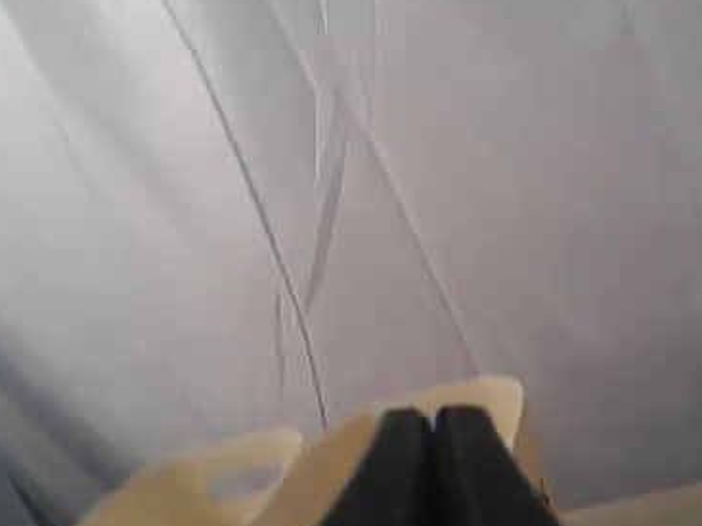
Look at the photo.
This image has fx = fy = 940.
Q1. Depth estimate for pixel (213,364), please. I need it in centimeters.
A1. The camera's distance to pixel (213,364) comes out to 96.5 centimetres.

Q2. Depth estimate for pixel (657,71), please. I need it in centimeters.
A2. The camera's distance to pixel (657,71) comes out to 72.7 centimetres.

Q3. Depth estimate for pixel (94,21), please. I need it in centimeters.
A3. The camera's distance to pixel (94,21) comes out to 85.7 centimetres.

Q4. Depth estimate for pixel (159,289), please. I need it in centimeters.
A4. The camera's distance to pixel (159,289) comes out to 94.8 centimetres.

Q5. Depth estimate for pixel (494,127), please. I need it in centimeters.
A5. The camera's distance to pixel (494,127) comes out to 78.2 centimetres.

